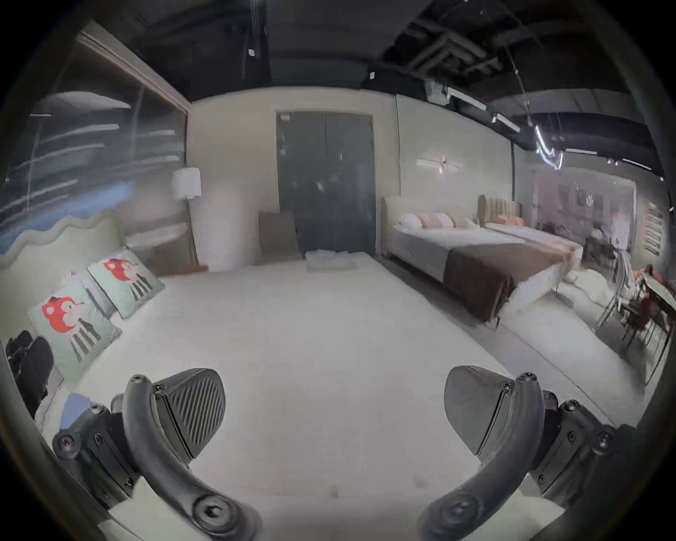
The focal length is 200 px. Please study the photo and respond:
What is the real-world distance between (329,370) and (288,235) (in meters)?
1.670

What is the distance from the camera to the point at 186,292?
0.924 meters

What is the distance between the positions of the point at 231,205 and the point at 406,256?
248.5 centimetres

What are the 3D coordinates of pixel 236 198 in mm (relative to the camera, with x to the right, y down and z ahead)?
(-1415, -1018, 2426)

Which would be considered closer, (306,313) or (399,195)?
(306,313)

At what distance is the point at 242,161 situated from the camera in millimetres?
2295

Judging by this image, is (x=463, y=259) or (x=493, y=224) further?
(x=493, y=224)

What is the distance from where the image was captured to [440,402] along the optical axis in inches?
14.20

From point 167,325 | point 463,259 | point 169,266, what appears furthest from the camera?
point 169,266

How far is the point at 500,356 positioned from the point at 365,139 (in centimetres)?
314.3

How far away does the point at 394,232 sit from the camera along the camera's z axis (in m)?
2.778

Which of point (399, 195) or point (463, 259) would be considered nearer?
point (463, 259)

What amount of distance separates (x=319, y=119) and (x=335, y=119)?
23.7cm

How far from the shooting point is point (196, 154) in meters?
2.058

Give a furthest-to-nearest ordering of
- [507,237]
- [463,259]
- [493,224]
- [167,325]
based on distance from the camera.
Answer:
[493,224], [507,237], [463,259], [167,325]

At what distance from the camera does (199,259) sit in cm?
248.9

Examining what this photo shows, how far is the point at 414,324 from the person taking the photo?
2.149 ft

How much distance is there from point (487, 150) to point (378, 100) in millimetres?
2758

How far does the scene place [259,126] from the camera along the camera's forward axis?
219.3cm

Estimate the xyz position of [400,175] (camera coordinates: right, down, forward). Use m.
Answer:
(0.999, -1.544, 2.901)

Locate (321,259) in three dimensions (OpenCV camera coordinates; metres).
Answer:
(-0.102, -0.079, 1.253)

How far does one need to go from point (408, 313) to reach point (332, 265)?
22.87 inches

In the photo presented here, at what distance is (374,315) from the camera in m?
0.724
